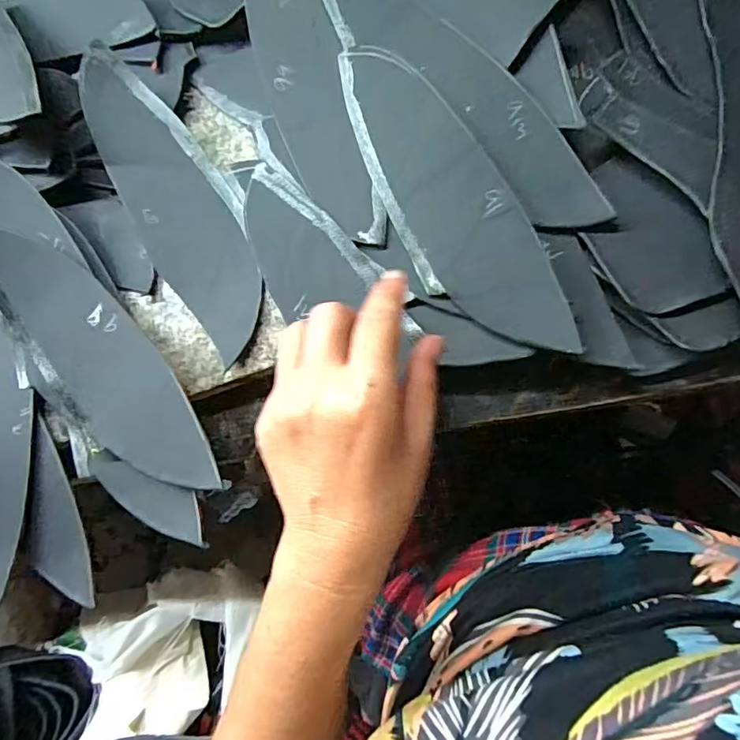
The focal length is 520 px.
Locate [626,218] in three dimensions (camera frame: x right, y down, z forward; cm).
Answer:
(14.9, -8.9, 30.4)

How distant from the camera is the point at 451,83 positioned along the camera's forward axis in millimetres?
318

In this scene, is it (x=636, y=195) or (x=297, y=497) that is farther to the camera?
(x=636, y=195)

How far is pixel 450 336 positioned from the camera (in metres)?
0.311

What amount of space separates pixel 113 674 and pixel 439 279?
0.501 meters

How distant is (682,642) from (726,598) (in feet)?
0.236

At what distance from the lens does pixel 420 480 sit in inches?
9.60

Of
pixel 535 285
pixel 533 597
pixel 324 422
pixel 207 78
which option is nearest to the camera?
pixel 324 422

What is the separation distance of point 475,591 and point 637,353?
0.653ft

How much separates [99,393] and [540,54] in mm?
340

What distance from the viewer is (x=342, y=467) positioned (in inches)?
8.93

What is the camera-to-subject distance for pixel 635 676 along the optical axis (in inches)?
9.13

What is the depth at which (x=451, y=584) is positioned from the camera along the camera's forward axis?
1.323 feet

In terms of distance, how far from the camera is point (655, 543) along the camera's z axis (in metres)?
0.345

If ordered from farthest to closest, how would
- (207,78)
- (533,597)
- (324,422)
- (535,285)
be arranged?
(207,78), (533,597), (535,285), (324,422)

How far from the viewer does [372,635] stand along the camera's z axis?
47.6cm

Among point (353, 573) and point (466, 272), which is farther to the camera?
point (466, 272)

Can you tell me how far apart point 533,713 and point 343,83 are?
363mm

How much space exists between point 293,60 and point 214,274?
5.89 inches

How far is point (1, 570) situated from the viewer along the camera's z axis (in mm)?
338

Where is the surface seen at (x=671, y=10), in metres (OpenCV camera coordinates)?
(0.179, -0.213, 0.309)

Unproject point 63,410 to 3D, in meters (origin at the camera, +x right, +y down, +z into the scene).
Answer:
(-0.197, 0.026, 0.335)

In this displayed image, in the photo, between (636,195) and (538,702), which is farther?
(636,195)
